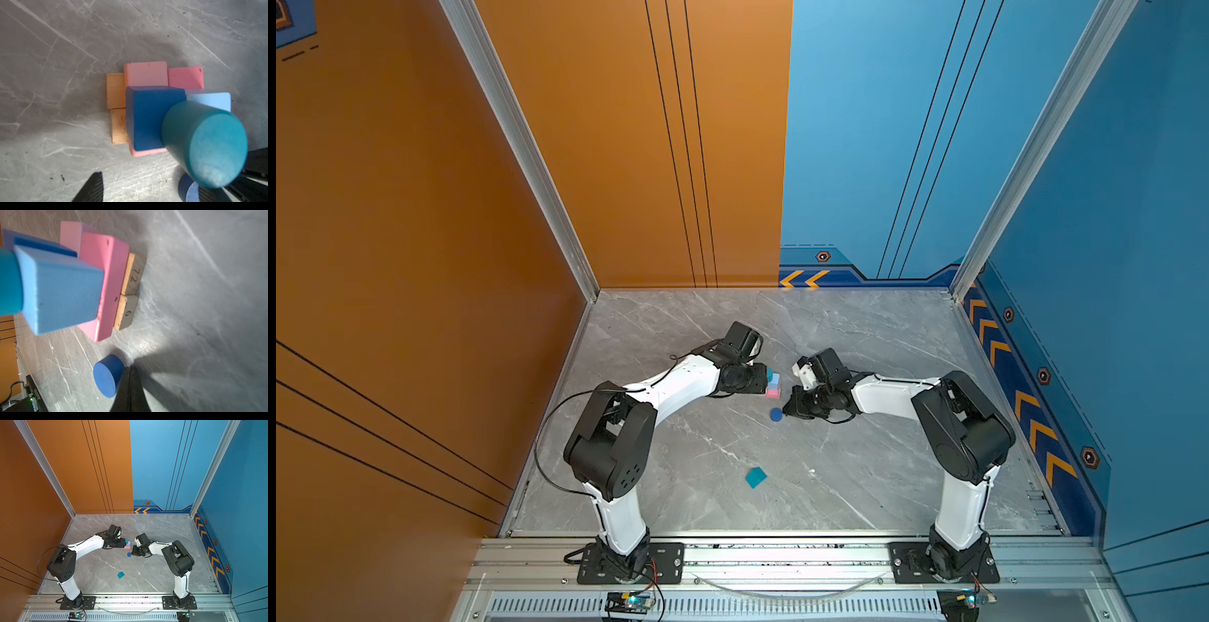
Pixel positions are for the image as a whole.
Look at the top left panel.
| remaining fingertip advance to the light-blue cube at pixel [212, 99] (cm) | 3.0 |
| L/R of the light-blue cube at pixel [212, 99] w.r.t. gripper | right |
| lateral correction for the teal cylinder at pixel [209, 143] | right |
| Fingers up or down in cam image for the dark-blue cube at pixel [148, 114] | up |
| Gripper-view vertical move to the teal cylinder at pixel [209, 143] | up |
